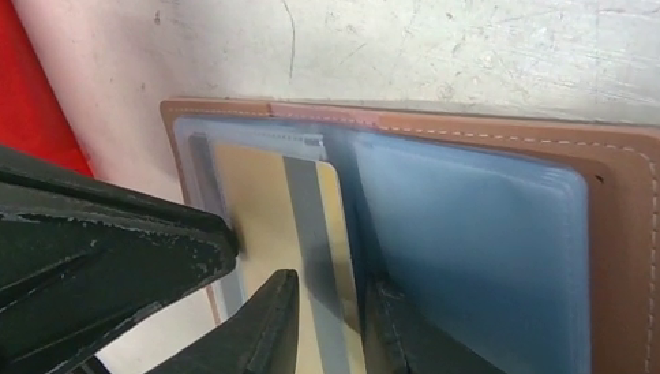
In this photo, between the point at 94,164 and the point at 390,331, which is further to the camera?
the point at 94,164

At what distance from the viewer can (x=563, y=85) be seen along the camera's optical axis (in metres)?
0.10

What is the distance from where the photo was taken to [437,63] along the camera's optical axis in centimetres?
11.4

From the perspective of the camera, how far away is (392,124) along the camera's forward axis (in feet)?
0.42

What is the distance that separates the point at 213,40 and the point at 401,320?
102 millimetres

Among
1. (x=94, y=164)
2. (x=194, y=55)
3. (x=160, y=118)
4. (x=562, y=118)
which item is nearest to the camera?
(x=562, y=118)

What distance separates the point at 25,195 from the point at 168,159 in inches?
3.02

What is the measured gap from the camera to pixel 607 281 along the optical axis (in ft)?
0.33

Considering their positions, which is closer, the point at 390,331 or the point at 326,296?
the point at 390,331

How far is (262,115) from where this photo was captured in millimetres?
163

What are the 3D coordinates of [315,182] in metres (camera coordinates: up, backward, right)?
(0.001, -0.143, -0.003)

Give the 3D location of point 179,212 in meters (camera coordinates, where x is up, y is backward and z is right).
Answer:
(-0.007, -0.169, -0.043)

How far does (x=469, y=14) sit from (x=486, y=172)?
0.03m

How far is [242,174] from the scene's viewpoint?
0.17m

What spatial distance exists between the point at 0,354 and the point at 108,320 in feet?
0.09

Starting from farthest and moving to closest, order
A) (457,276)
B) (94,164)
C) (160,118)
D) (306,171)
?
(94,164), (160,118), (306,171), (457,276)

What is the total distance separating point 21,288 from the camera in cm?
15.3

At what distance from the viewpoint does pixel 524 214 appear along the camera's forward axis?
10.3 cm

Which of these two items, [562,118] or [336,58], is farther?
[336,58]

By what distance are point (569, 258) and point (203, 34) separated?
0.12 metres

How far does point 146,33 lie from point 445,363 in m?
0.16

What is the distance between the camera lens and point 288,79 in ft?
0.49

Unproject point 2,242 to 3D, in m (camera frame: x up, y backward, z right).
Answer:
(-0.014, -0.147, -0.081)
